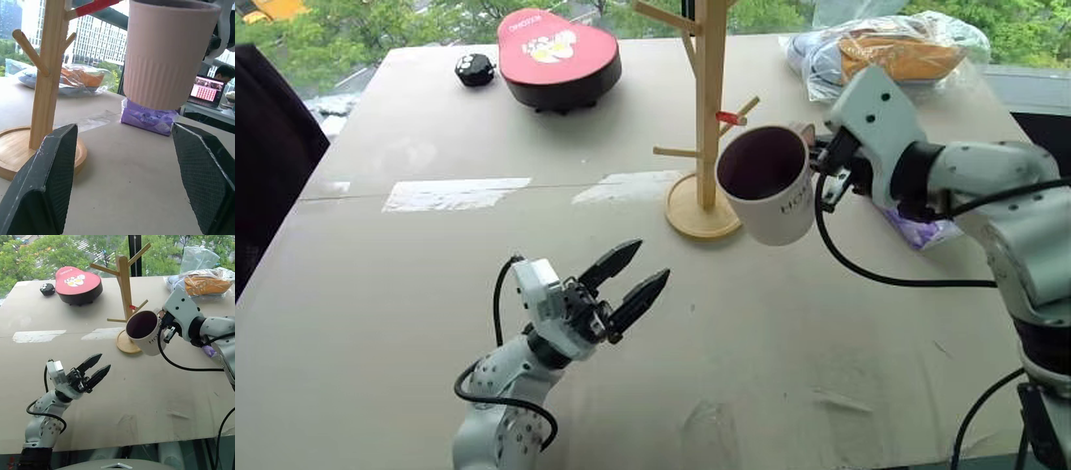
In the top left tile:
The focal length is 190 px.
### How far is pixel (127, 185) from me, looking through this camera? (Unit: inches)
Approximately 9.5 in.

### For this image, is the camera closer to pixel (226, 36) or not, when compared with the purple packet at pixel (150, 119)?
yes

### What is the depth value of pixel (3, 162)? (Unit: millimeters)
That's 211 mm.

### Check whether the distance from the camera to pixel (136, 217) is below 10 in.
yes

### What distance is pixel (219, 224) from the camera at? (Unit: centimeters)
Depth: 6.4 cm.

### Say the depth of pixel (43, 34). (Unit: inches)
Estimated at 8.1 in.

